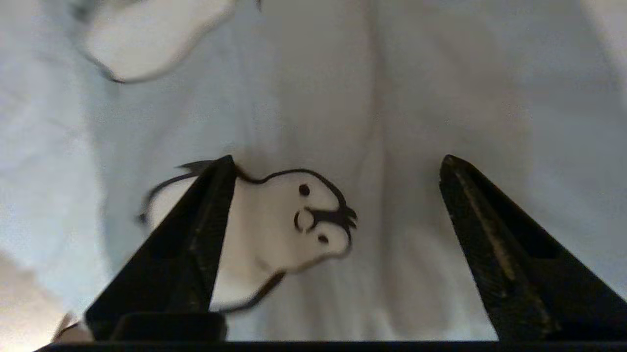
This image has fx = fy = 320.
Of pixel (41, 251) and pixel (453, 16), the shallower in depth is pixel (453, 16).
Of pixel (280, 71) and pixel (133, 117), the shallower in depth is pixel (280, 71).
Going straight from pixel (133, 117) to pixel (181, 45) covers 0.043 metres.
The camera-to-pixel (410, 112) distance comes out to 0.127 metres.
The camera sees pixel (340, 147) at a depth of 0.128 metres.
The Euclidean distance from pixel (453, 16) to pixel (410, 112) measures 0.041 metres.
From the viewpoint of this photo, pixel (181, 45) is 0.144 metres away.
